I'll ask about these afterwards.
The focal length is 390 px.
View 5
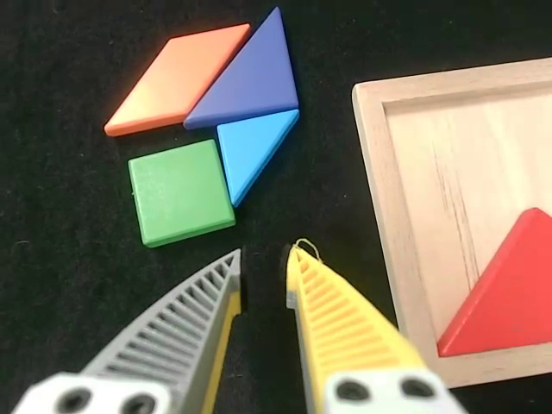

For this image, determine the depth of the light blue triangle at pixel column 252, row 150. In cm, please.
15.1 cm
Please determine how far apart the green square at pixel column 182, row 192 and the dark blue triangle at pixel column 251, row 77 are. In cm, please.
5.4 cm
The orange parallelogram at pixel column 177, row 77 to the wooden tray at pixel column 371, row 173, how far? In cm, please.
8.7 cm
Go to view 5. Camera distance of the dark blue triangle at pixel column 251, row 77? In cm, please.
15.8 cm
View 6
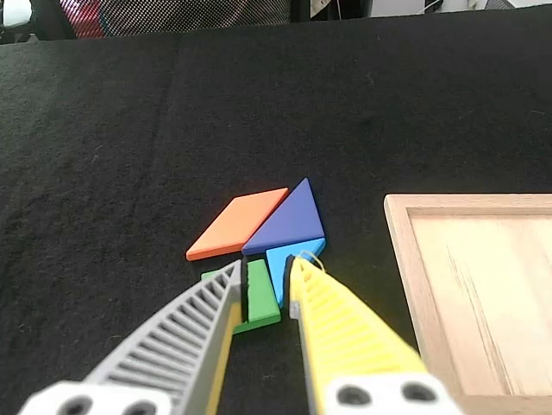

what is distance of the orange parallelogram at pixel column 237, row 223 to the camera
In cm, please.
22.7 cm
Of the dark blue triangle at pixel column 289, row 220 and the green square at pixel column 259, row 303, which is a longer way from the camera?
the dark blue triangle
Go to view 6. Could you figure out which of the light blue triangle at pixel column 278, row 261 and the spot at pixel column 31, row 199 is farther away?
the spot at pixel column 31, row 199
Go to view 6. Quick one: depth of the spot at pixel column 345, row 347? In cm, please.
9.3 cm
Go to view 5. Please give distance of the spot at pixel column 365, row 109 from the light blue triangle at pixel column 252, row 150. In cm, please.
4.9 cm
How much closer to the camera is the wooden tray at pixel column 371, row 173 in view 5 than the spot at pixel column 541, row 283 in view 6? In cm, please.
4.8 cm
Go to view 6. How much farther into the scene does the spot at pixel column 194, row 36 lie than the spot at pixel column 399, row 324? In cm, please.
19.6 cm
